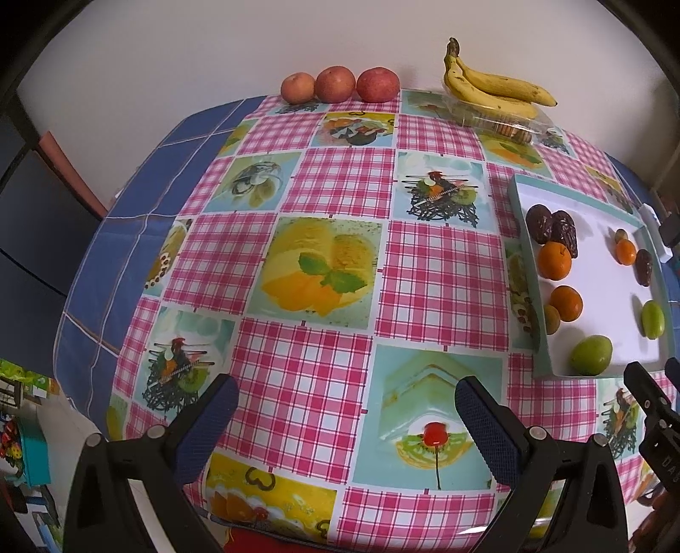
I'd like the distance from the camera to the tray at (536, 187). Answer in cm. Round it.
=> 24 cm.
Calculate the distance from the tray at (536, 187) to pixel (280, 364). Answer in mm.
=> 353 mm.
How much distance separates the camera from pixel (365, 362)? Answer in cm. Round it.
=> 21 cm.
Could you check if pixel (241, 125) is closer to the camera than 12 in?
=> No.
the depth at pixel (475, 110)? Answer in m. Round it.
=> 0.28 m.
